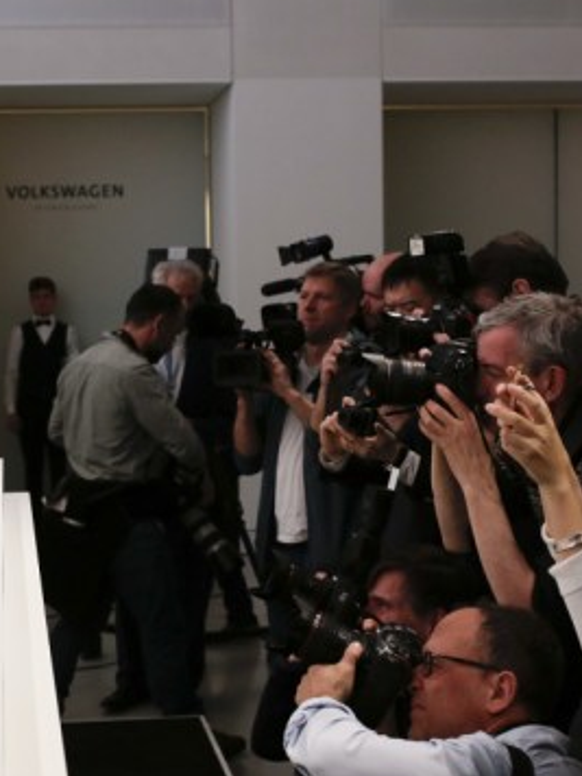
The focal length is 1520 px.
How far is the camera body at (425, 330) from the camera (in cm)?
308.4
